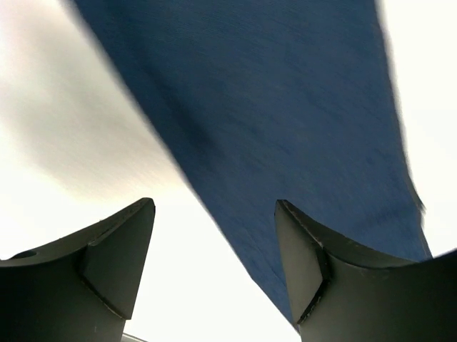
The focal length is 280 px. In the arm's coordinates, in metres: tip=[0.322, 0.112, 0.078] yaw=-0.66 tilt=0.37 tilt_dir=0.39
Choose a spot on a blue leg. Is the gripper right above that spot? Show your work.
Blue leg: at (285, 121)
Spot straight below the gripper: (199, 148)
Error right in the picture ≈ 0.064 m
Error up in the picture ≈ 0.017 m
Picture right, in the arm's axes = (cos(yaw), sin(yaw)) = (cos(-0.66), sin(-0.66)) = (0.790, -0.613)
Picture up, in the arm's axes = (-sin(yaw), cos(yaw)) = (0.613, 0.790)
Move = error right · picture right + error up · picture up = 0.064 · (0.790, -0.613) + 0.017 · (0.613, 0.790) = (0.061, -0.026) m
Goal = tip + move = (0.322, 0.112) + (0.061, -0.026) = (0.383, 0.086) m
Distance to move = √(0.061² + (-0.026)²) = 0.066 m
Lined up (within 0.02 m)? 0.066 ≥ 0.02, so no
